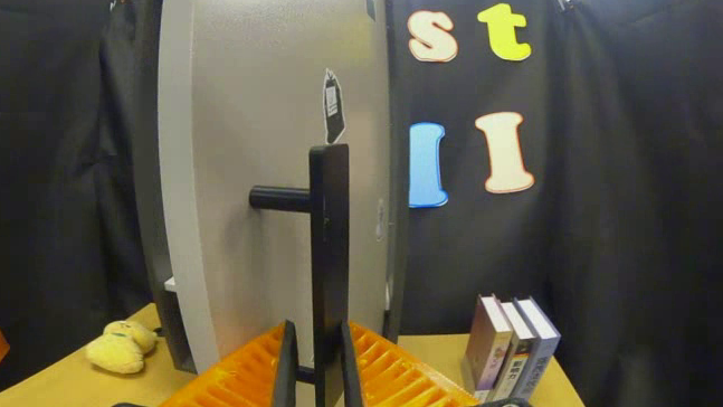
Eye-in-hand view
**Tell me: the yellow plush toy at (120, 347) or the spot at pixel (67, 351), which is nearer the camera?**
The yellow plush toy at (120, 347)

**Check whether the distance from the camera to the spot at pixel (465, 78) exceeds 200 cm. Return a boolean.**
False

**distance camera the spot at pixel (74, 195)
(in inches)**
35.0 in

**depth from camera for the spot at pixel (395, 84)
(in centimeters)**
46.6 cm

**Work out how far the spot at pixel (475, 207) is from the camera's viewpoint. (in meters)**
1.149 m

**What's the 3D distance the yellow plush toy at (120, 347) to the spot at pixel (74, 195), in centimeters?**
63.2 cm

